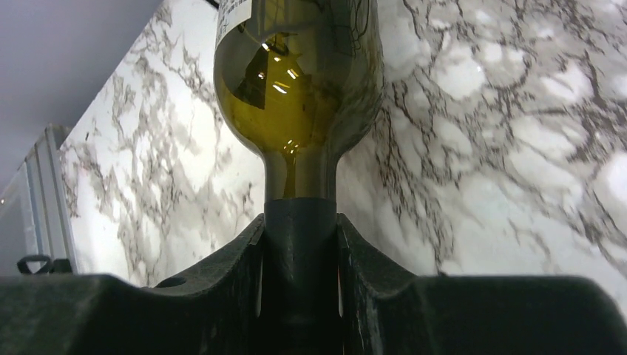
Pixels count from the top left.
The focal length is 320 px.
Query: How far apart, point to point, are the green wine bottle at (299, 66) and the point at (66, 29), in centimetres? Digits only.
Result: 36.7
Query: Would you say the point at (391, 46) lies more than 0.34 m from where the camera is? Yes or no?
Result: no
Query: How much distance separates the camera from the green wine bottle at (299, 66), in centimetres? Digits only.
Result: 12.3
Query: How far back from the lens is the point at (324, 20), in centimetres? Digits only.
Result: 12.9
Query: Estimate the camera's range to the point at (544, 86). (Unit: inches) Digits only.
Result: 5.7
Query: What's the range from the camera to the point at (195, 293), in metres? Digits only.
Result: 0.059
